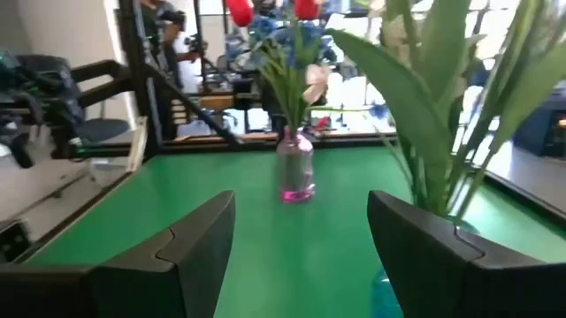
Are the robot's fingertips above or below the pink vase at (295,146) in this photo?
Below
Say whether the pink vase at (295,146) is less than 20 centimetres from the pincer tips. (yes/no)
No
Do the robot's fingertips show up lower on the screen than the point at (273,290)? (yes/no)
No
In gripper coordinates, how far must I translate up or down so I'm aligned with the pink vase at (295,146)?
Down 9.6 centimetres
